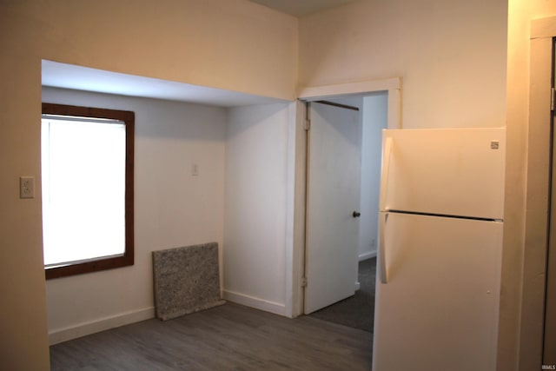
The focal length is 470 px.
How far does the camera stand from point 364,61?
146 inches

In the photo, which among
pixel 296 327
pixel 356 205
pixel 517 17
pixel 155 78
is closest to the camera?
pixel 517 17

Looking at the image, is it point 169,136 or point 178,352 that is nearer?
point 178,352

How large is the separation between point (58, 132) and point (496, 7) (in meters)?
3.21

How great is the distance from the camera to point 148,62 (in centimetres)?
303

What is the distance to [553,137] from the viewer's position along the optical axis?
6.57ft

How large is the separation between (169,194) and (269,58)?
1.49 meters

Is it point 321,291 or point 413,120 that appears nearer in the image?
point 413,120

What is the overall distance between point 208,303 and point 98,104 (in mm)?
2061

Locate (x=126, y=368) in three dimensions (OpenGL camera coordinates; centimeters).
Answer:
(-102, -123, -314)

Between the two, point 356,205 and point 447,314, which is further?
point 356,205

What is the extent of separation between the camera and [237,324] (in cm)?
399

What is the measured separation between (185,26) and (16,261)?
1.85m

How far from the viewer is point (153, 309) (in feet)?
13.6

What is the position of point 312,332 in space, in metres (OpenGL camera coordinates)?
(0.28, -1.21, -3.86)

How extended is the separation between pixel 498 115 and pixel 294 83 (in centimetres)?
177

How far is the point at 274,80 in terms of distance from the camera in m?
3.97

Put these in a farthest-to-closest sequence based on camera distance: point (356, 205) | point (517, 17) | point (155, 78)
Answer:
1. point (356, 205)
2. point (155, 78)
3. point (517, 17)

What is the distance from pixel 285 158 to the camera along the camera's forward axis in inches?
166

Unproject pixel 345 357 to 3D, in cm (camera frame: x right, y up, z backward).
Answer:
(49, -124, -338)

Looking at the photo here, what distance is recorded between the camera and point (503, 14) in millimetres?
2998

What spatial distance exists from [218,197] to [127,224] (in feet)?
3.34

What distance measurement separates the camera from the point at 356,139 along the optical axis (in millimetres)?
4789
